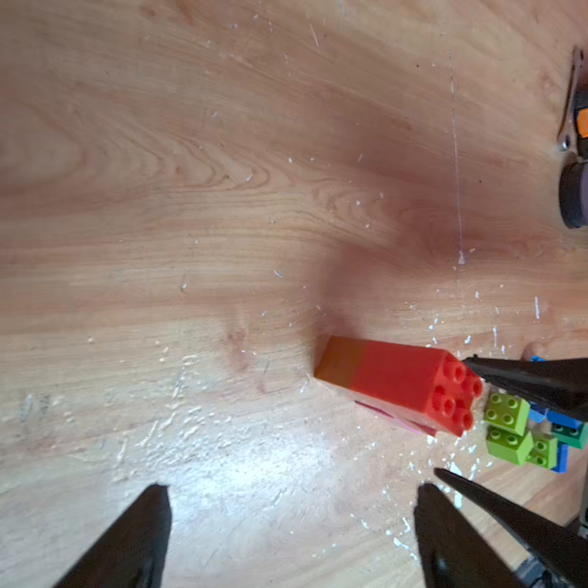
the small blue brick seen at (x=562, y=449) left-right relation to gripper:
right
the small blue brick seen at (x=562, y=449) ahead of fingertips along the gripper's axis:
8.5 inches
